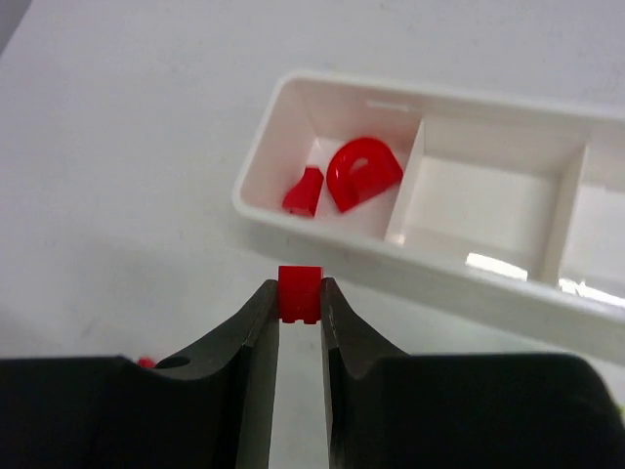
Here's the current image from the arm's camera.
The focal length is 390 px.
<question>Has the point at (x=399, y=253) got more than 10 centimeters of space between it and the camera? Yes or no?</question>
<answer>Yes</answer>
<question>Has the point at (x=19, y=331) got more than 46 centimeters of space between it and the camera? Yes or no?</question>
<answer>No</answer>
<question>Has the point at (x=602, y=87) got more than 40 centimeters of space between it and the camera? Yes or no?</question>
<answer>No</answer>
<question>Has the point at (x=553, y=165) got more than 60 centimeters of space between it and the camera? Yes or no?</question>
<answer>No</answer>
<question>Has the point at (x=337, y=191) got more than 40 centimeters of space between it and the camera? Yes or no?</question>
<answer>No</answer>
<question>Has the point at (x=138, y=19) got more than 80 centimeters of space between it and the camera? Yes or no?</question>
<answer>No</answer>
